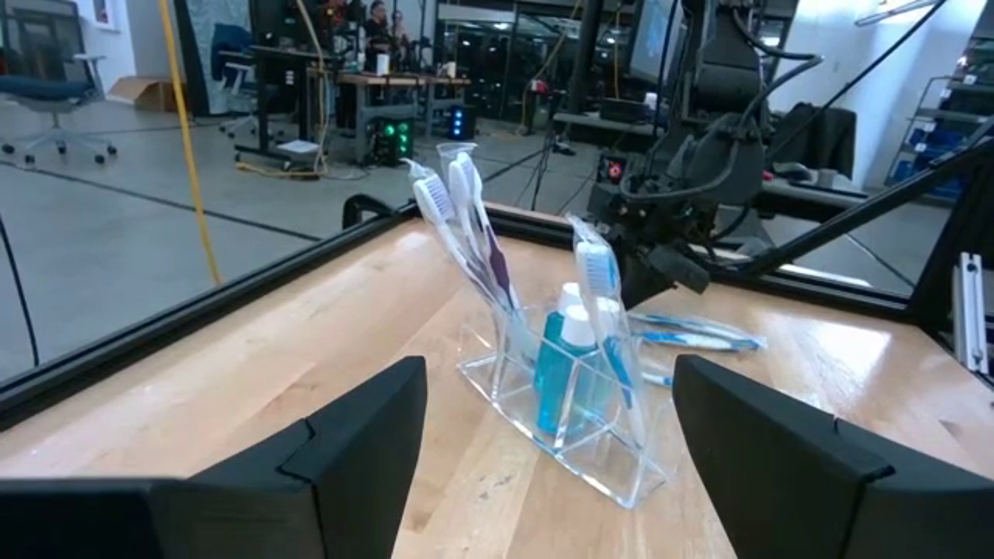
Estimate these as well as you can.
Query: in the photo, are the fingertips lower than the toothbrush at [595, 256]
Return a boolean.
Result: True.
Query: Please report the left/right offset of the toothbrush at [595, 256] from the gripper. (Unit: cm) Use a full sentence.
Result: Lining my fingers up with the toothbrush at [595, 256] takes a sideways move of 4.1 centimetres right.
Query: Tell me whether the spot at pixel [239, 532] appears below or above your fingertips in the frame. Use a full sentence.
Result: The spot at pixel [239, 532] appears below the fingertips in the frame.
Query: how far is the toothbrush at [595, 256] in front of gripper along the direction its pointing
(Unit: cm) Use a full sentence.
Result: In the pointing direction, the distance still to close between the jaws and the toothbrush at [595, 256] is 17.1 centimetres.
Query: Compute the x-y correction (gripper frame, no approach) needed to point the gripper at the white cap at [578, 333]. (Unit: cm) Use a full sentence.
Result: The sideways and vertical offset from the gripper's axis to the white cap at [578, 333] is 4.1 centimetres right and 9.1 centimetres down.
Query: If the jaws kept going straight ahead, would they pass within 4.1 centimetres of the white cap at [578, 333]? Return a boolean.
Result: false
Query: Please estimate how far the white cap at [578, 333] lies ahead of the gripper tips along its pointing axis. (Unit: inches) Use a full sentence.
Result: In the gripper's forward direction, the gap from the tips to the white cap at [578, 333] measures 8.3 inches.
